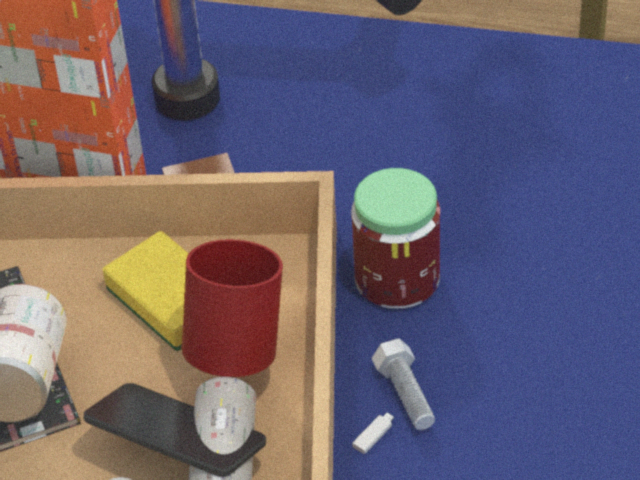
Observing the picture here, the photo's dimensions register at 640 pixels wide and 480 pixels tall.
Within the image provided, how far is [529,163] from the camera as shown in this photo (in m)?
1.760

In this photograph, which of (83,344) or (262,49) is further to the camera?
(262,49)

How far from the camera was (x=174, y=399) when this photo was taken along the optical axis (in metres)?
1.531

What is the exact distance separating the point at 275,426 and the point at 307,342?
0.100 meters

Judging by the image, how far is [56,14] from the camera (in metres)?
1.554

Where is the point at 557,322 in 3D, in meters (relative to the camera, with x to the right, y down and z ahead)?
(0.220, 0.076, 1.614)

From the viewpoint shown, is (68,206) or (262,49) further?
(262,49)

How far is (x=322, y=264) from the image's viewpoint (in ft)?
5.171

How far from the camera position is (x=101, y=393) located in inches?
62.12

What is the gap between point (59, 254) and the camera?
1.700m

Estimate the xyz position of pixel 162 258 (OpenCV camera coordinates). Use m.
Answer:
(-0.149, 0.017, 1.648)

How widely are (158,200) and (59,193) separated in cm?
9.5

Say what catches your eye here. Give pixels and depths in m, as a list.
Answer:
- jar (396, 238): 1.563 m
- plug (373, 433): 1.528 m

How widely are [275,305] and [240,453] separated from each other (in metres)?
0.134

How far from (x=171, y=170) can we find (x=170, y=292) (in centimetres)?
19.1

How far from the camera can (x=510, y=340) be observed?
5.254 ft

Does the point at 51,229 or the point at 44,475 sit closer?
the point at 44,475

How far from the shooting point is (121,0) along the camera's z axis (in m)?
1.972
